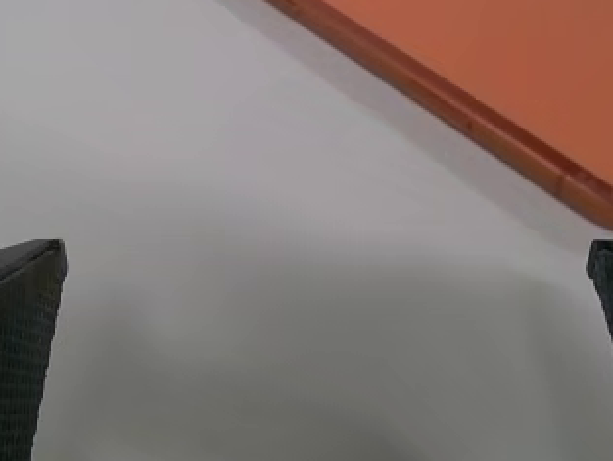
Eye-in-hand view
Operator: 5 cm — is the surface at (6, 344) closer than that to the camera?
Robot: no
Operator: Work out how far the surface at (42, 342) is from the camera's viewpoint. Round it. Tell me briefly.
Robot: 9 cm, roughly.
Operator: For my depth test, please say which of the surface at (324, 50) and the surface at (504, 124) is the farther object. Tell me briefly.
Robot: The surface at (324, 50) is deeper.
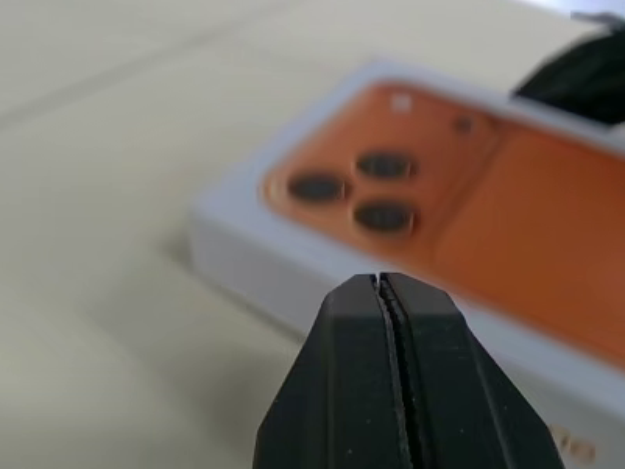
Operator: 14 cm — is the surface at (583, 112) closer than that to the camera?
Robot: no
Operator: Work out how far the surface at (480, 186) is from the camera's viewpoint. Round it. Tell me briefly.
Robot: 16 cm, roughly.
Operator: For my depth test, please say which of the surface at (240, 329) and the surface at (429, 251) is the farther object. Tell me briefly.
Robot: The surface at (240, 329) is deeper.
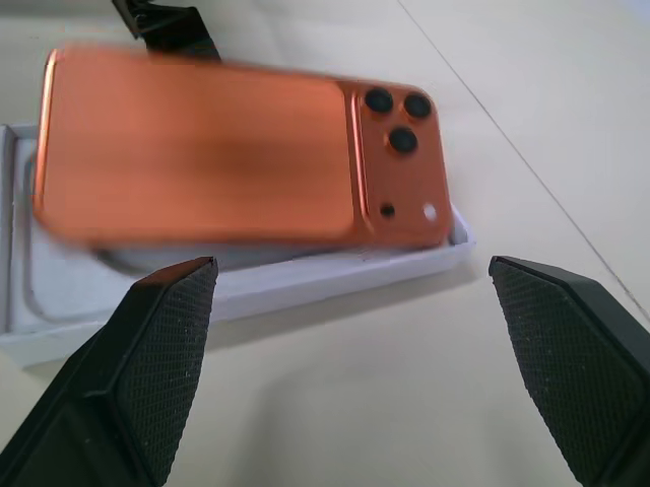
Operator: 10 cm — is the surface at (570, 248) closer than that to the camera?
Robot: no
Operator: Work out how far the surface at (182, 394) is from the camera's viewpoint. Round it. Tell me briefly.
Robot: 8 cm, roughly.
Operator: For my depth test, please say which of the surface at (198, 286) and the surface at (294, 421) is the farther object. Tell me briefly.
Robot: The surface at (294, 421) is deeper.
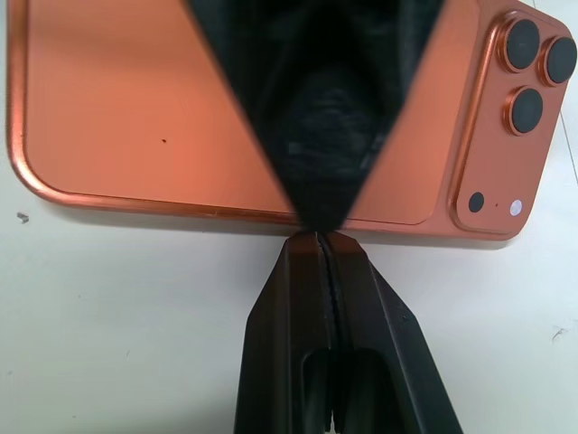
Operator: 4.5 cm — is the surface at (148, 92) closer than that to the camera?
Robot: no
Operator: Work out how far the surface at (66, 114) is from the camera's viewpoint. Round it. Tell me briefly.
Robot: 8 cm, roughly.
